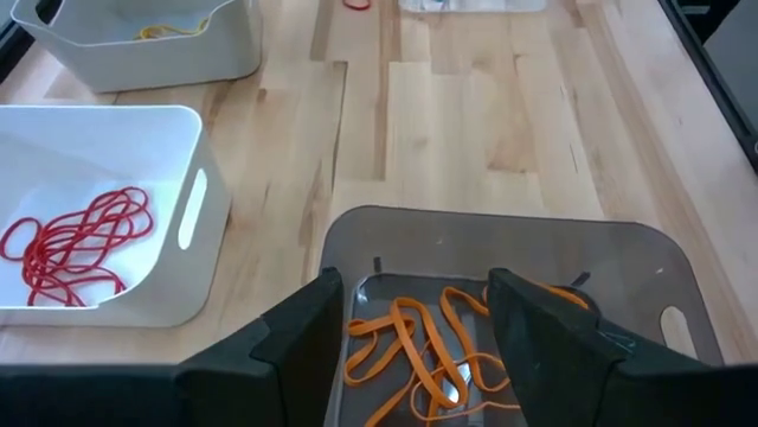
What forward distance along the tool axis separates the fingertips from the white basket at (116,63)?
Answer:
about 0.285 m
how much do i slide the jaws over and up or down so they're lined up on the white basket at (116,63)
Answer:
0.260 m left, 0.069 m up
